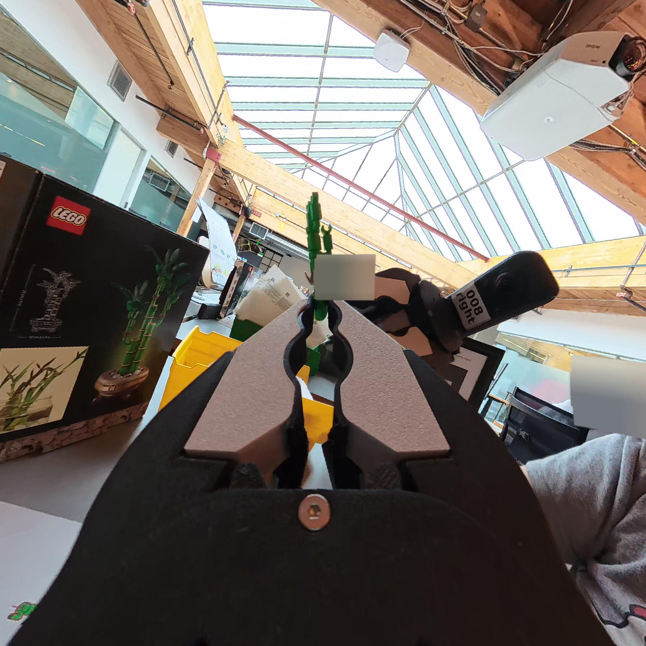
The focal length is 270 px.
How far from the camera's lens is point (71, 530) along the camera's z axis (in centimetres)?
22.6

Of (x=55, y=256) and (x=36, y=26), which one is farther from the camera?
(x=36, y=26)

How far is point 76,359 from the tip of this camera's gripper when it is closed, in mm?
281

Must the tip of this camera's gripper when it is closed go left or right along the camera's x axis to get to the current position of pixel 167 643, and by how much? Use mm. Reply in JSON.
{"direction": "left", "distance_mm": 21}

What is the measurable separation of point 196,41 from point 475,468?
5.929 m

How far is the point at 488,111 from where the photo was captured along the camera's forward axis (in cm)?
191.3

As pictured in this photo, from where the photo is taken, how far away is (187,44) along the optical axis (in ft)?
12.375

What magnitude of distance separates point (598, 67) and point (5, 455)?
2410mm

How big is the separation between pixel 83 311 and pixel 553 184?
6.759 meters

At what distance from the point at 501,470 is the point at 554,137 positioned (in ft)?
8.567

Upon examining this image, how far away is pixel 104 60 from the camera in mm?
4151

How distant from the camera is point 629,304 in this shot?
185.91 inches

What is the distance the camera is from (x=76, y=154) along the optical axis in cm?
443.1

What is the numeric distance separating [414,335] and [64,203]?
0.298m

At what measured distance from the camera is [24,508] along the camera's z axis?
22.7cm

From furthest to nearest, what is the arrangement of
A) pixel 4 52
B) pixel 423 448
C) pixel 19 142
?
pixel 19 142 → pixel 4 52 → pixel 423 448

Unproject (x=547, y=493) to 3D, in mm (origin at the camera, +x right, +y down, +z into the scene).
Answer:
(294, 223, 355)

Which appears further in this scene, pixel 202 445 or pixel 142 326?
pixel 142 326

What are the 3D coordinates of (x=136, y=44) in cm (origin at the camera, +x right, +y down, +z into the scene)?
(-285.9, -426.9, 416.1)

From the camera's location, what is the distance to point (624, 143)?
2.187m

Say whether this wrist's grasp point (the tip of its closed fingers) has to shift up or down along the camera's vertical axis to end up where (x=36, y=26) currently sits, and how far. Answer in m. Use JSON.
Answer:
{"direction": "up", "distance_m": 3.498}

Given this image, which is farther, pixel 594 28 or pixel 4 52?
pixel 4 52

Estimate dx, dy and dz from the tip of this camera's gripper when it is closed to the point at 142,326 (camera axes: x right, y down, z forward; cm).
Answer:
(-21.8, 1.9, 17.6)

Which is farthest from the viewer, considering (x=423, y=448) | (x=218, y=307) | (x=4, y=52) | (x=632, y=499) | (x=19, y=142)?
(x=19, y=142)

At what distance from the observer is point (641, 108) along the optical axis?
2160 mm

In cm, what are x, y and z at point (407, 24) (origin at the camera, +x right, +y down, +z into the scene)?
(57.9, -205.1, 186.1)

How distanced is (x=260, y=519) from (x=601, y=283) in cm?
653.5
